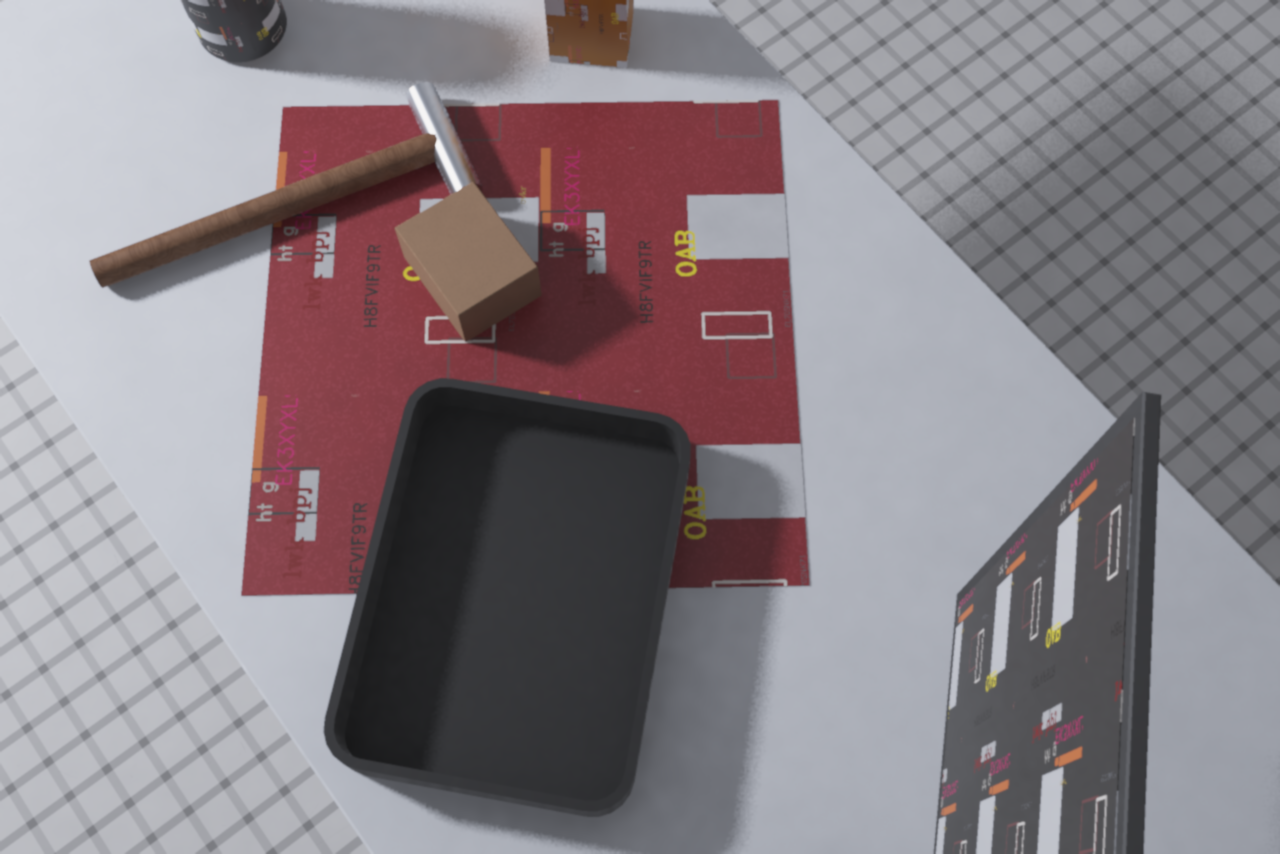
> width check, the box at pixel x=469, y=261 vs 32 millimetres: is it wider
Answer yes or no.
Yes.
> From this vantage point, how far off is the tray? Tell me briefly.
Somewhere near 1047 millimetres.
